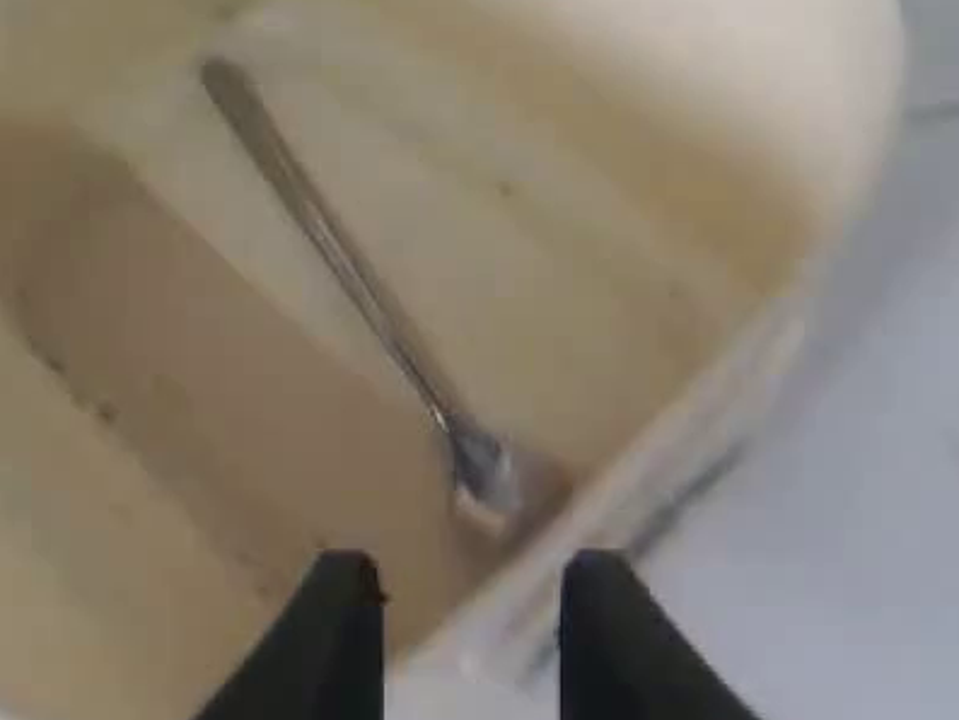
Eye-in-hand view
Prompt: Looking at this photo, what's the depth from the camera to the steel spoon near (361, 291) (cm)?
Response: ~34.8 centimeters

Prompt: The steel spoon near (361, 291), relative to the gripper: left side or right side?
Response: Left

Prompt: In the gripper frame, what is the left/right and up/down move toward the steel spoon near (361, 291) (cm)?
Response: Left by 2.9 centimeters, down by 4.2 centimeters

